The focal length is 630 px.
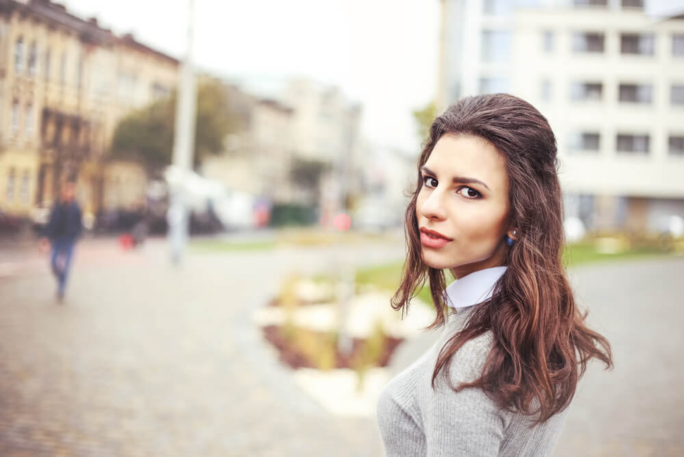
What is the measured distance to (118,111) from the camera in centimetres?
734

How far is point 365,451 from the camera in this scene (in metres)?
4.70

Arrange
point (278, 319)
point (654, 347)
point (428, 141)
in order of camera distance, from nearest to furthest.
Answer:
point (428, 141) → point (654, 347) → point (278, 319)

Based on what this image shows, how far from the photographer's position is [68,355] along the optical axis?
7055mm

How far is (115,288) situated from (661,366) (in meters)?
9.93

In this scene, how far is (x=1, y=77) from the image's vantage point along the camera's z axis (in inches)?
175

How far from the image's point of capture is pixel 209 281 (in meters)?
14.9

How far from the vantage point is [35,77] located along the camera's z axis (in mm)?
4828

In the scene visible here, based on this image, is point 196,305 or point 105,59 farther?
point 196,305

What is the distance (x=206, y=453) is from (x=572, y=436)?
9.34 feet

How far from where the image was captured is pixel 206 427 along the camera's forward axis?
5.08 meters

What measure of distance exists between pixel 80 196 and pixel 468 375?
8.59 metres

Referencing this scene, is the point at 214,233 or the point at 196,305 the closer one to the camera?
the point at 196,305

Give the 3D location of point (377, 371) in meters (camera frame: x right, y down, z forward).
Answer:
(0.40, 1.62, 7.08)

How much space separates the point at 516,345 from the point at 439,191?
35cm

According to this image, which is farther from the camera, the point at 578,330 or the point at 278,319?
the point at 278,319

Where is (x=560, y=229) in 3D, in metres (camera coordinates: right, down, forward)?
(0.48, 0.00, 1.37)

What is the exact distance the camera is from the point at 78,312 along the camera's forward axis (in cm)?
970

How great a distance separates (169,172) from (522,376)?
17.6m

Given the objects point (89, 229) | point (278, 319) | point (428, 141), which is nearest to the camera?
point (428, 141)

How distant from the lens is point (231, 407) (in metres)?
5.62

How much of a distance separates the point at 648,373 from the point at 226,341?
205 inches

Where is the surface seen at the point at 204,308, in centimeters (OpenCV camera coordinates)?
(-245, 142, 1112)
